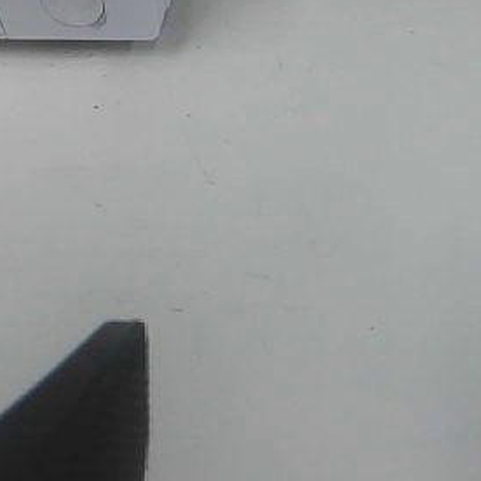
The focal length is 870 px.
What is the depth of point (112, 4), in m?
0.509
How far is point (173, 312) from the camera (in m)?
0.415
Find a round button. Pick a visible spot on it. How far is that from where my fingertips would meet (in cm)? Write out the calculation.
Where the fingertips would meet: at (330, 380), depth ~ 12.0 cm
Round button: at (72, 0), depth ~ 50.8 cm
Forward = object depth - fingertip depth = 50.8 - 12.0 = 38.8 cm
Right of the fingertips ~ -15.0 cm
Down from the fingertips ~ -12.0 cm
Distance = sqrt(forward**2 + right**2 + down**2) = sqrt(38.8**2 + (-15.0)**2 + (-12.0)**2) = 43.3 cm
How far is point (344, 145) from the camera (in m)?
0.487
